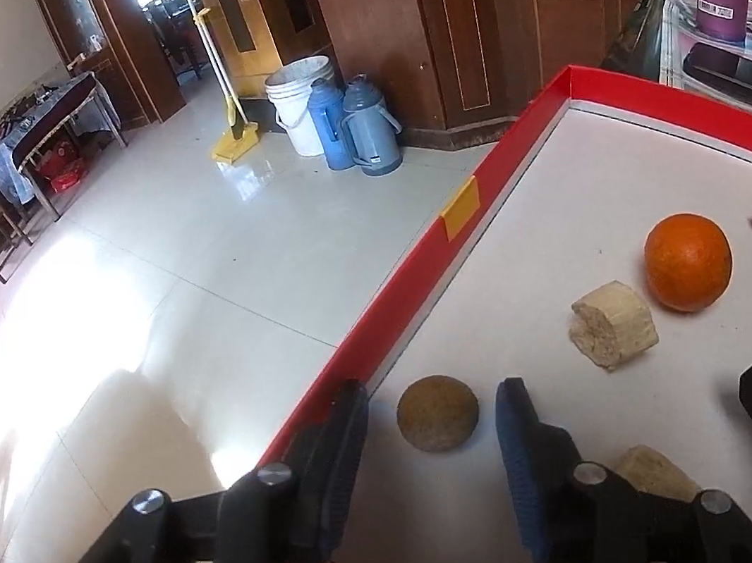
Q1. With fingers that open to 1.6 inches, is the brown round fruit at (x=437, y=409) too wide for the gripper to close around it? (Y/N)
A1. N.

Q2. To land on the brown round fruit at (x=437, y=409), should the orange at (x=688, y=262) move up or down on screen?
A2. Down.

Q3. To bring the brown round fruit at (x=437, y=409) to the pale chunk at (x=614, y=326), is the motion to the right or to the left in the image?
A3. Right.

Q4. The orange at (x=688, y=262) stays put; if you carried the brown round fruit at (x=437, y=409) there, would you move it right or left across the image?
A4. Right.

